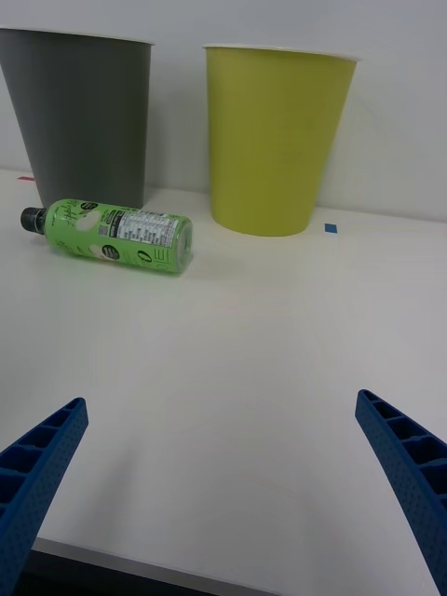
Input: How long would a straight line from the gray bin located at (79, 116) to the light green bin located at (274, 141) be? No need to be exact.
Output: About 0.24 metres, straight-line.
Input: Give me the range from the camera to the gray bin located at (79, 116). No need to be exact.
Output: About 0.45 metres from the camera.
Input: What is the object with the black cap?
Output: It is a green bottle lying on its side.
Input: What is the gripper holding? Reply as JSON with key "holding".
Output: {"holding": null}
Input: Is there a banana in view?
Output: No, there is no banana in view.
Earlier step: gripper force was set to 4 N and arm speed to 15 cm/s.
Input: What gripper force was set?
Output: The gripper force was set to 4 N.
